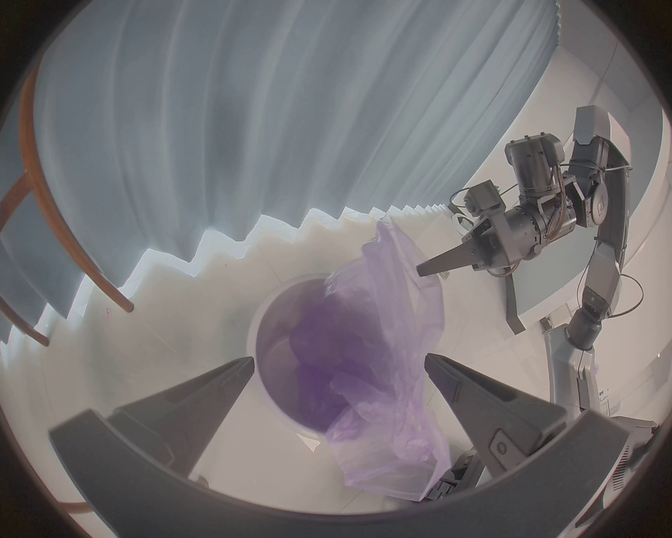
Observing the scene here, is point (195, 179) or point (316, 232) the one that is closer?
point (195, 179)

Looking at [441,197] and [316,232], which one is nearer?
[316,232]

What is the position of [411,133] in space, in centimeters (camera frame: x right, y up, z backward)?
(30.2, 53.5, -58.5)

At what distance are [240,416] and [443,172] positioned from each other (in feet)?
5.017

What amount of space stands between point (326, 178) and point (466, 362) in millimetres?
916

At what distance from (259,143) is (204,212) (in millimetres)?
230

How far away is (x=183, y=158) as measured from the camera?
0.807 feet

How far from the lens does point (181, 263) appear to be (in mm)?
422

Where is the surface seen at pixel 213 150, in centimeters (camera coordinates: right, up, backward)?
(-25.0, 24.4, -28.7)

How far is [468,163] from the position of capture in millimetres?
1141

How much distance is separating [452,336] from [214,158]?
98.1 centimetres

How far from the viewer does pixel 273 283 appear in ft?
1.722

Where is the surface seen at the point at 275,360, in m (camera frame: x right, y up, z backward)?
(-0.131, -0.201, -0.360)

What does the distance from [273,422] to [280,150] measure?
0.651m

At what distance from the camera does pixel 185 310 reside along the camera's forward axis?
0.364 meters

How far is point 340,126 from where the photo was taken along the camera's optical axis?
1.254 ft

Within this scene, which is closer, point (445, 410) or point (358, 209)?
point (445, 410)

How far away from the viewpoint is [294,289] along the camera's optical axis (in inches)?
10.09

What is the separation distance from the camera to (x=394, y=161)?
2.224 feet

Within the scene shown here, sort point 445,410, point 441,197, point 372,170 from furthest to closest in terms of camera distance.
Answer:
1. point 441,197
2. point 372,170
3. point 445,410

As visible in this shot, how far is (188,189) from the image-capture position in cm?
30.6

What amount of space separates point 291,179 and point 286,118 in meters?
0.168

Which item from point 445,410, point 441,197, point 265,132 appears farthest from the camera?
point 441,197
